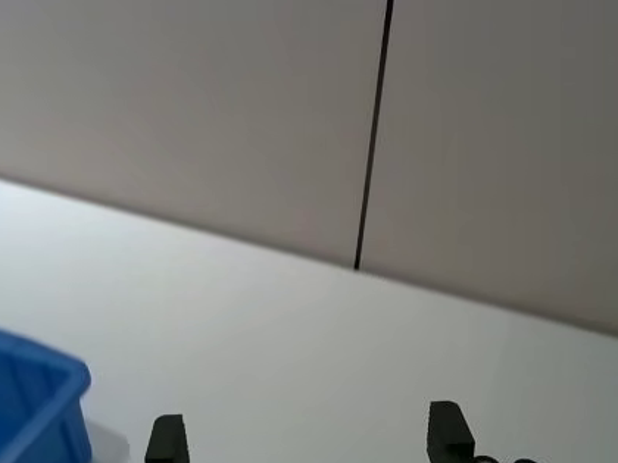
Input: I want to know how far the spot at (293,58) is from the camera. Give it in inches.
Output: 17.4
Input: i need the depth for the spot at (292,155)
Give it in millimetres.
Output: 484
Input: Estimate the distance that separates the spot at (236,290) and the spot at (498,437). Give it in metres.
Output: 0.222
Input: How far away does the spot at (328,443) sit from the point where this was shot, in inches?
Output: 13.8
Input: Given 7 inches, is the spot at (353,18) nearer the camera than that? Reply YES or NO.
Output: NO
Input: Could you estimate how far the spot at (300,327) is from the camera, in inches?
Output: 17.0
